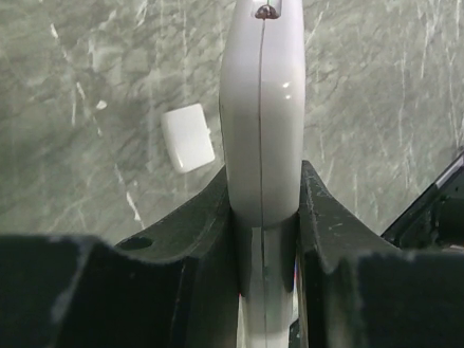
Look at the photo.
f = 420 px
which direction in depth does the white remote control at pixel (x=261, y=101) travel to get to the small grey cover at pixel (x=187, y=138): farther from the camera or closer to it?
Farther
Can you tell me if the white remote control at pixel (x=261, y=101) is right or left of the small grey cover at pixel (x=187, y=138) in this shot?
Right
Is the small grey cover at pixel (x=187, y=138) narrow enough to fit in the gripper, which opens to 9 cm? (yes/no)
Yes
